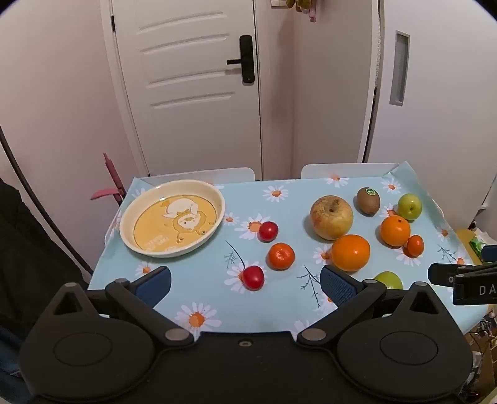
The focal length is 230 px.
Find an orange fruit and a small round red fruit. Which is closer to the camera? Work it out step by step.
Orange fruit: pixel (351, 250), depth: about 29.8 cm
Small round red fruit: pixel (268, 230), depth: about 36.9 cm
Comparison: 29.8 < 36.9
Closer to the camera: orange fruit
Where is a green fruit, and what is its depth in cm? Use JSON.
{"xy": [389, 278], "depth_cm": 24.9}
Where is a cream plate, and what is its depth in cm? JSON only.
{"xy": [171, 219], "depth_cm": 42.6}
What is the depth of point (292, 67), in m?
1.044
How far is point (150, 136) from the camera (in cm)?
127.7
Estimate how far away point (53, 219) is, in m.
0.641
